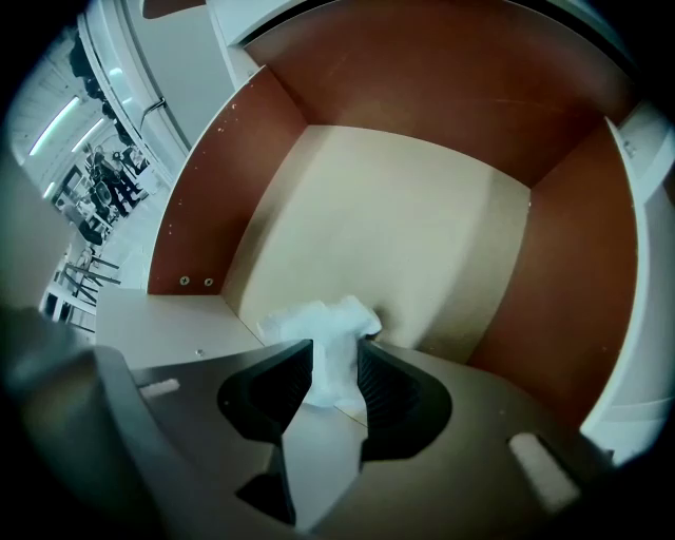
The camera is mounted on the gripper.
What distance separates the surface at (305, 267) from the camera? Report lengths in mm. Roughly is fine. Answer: 155 mm
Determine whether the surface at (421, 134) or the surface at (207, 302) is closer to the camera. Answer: The surface at (421, 134)
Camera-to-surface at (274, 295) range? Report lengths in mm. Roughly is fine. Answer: 163 mm
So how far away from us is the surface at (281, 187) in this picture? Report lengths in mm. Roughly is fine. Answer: 182 mm
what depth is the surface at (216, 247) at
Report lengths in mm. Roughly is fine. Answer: 168 mm
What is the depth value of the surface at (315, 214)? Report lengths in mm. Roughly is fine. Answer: 159 mm
